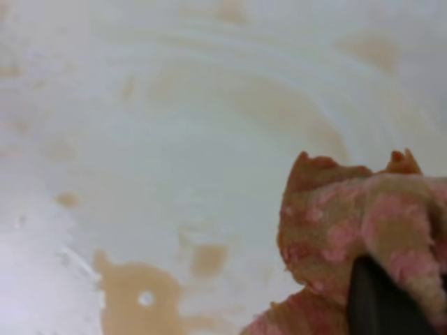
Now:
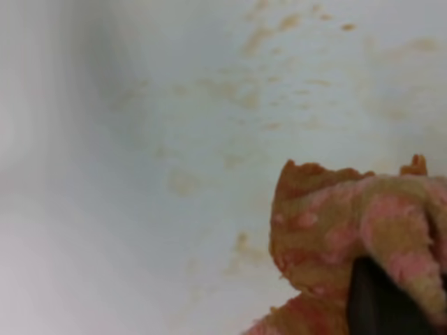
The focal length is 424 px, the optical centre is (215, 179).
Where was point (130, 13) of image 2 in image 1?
out of view
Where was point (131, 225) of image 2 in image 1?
out of view
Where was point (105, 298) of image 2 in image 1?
out of view
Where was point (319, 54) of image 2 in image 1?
[53, 10]
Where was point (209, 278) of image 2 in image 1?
[34, 228]
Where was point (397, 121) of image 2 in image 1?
[131, 43]
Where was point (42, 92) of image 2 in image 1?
out of view
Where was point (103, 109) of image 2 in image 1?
out of view
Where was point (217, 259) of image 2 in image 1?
[34, 211]
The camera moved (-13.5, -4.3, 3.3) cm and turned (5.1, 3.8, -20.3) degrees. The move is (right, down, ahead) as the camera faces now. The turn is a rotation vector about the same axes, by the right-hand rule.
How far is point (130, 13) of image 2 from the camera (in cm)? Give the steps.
Match in image 1: out of view, so can't triangulate
Estimated depth: about 24.9 cm
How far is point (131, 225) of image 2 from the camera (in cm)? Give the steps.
Match in image 1: out of view, so can't triangulate
Estimated depth: about 23.4 cm
